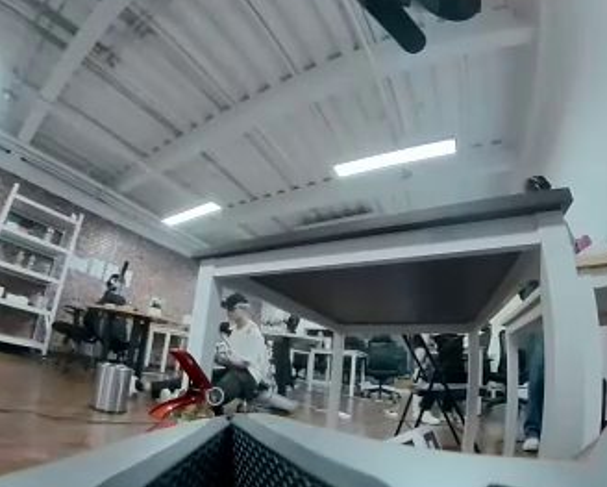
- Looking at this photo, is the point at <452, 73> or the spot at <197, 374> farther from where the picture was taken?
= point at <452, 73>
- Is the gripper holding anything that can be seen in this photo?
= No, nothing can be seen being held by a gripper in this photo.
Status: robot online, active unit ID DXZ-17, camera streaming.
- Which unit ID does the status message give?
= The status message gives the unit ID as DXZ-17.
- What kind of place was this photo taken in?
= It was taken indoors in a workshop or office-like room with desks, chairs, shelves and a brick wall.
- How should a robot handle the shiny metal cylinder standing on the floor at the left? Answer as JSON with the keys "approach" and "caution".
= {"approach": "Grip it firmly around its sides and keep it upright while lifting.", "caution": "Go slowly, since the smooth surface may be slippery and it could tip over."}
